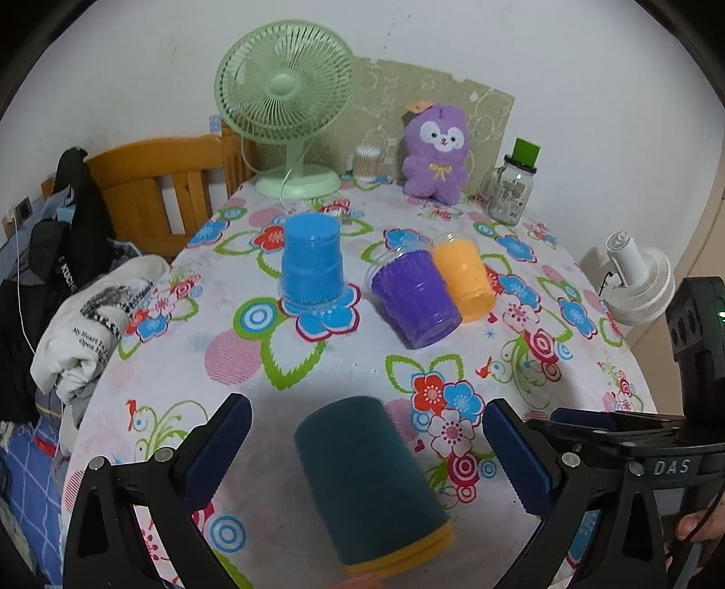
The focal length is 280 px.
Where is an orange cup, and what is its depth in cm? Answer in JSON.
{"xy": [461, 279], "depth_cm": 26.8}
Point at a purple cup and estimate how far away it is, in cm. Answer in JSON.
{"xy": [415, 301], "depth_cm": 23.9}
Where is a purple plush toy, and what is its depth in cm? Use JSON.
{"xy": [437, 153], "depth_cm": 46.6}
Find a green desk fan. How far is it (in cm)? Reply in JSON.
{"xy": [285, 104], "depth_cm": 30.9}
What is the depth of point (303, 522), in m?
0.149
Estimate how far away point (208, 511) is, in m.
0.138
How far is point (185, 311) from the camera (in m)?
0.260
